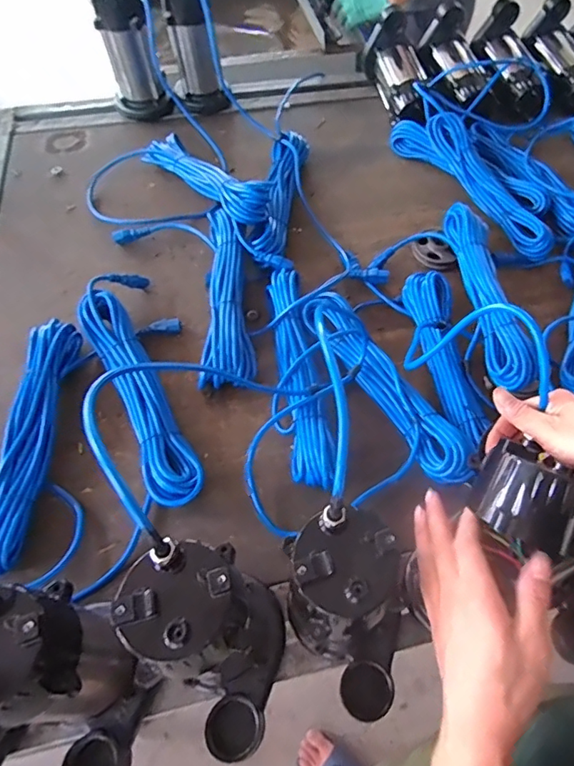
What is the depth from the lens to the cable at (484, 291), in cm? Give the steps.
Edges: (460, 203), (519, 392)
True size parallel to the image plane ≈ 30.5 cm
Size in the image = √((519 − 460)² + (392 − 203)²) = 198 px
Focal length ≈ 510 px
Distance = focal length × true size ÷ size in the image = 510 × 30.5 ÷ 198 = 78.6 cm
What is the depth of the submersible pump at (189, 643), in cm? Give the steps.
Edges: (128, 569), (263, 739)
True size parallel to the image plane ≈ 19.0 cm
Size in the image = √((263 − 128)² + (739 − 569)²) = 217 px
Distance = focal length × true size ÷ size in the image = 510 × 19.0 ÷ 217 = 44.7 cm
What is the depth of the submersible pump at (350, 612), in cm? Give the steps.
Edges: (354, 508), (354, 718)
True size parallel to the image plane ≈ 19.1 cm
Size in the image = 718 − 508 = 210 px
Distance = focal length × true size ÷ size in the image = 510 × 19.1 ÷ 210 = 46.4 cm
